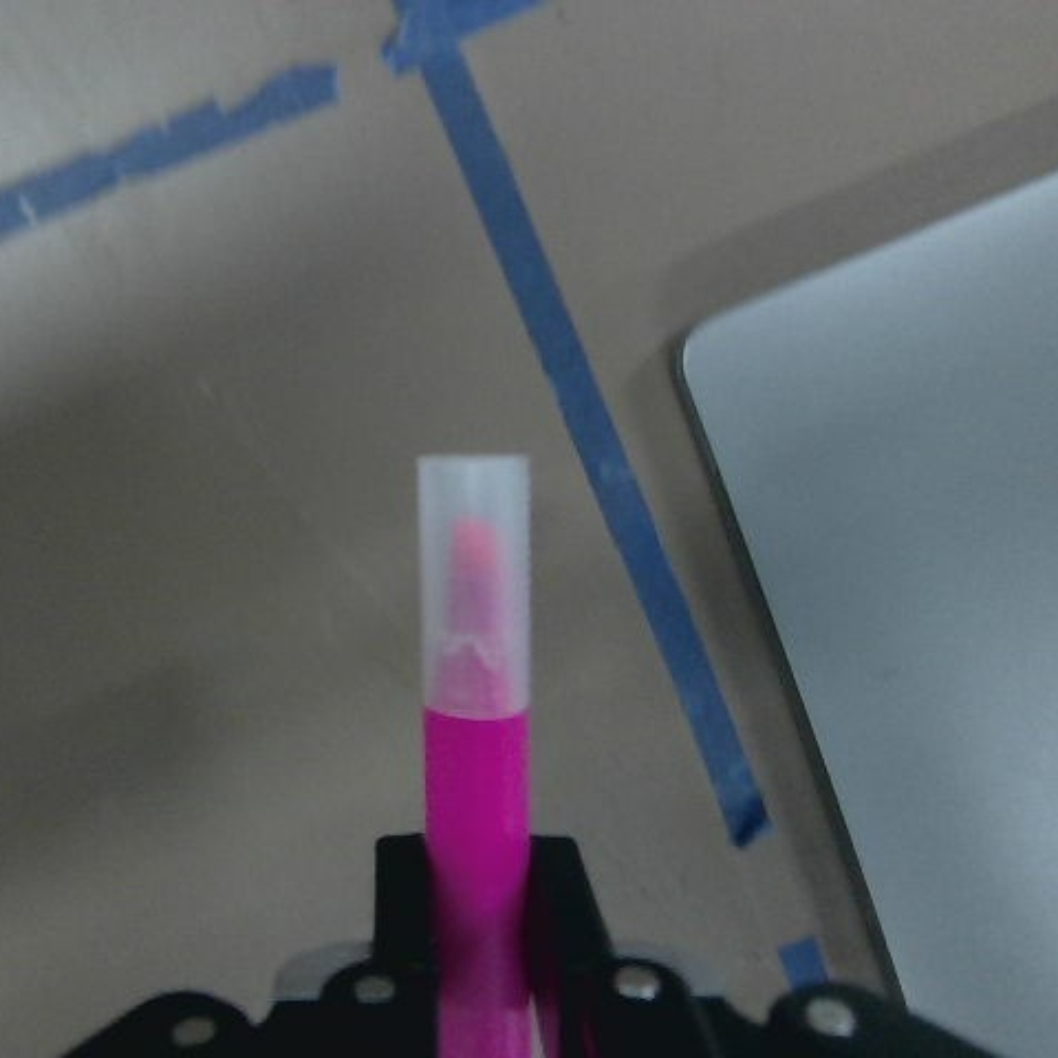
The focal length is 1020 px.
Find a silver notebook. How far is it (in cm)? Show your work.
Pixel: (942, 574)
Edges: (884, 245), (884, 970)
Apparent span = 970 − 245 = 725 px
Actual span ≈ 17.5 cm
Distance = focal length × actual span ÷ apparent span = 1020 × 17.5 ÷ 725 = 24.6 cm
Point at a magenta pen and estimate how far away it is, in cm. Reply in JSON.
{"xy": [477, 739], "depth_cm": 14.0}
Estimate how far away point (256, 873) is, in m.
0.24
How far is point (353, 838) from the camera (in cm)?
24.2
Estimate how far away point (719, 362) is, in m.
0.22
